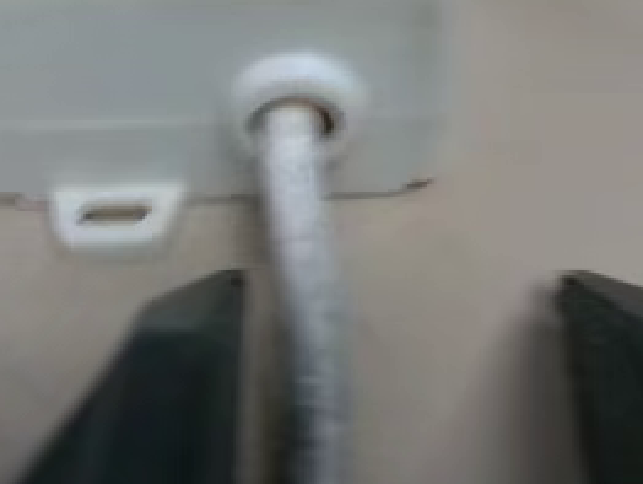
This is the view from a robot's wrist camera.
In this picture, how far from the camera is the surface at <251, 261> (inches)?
Maybe 4.4 in.

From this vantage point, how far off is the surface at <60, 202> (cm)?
Maybe 11.5 cm.

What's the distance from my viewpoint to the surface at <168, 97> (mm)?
Close to 107 mm.

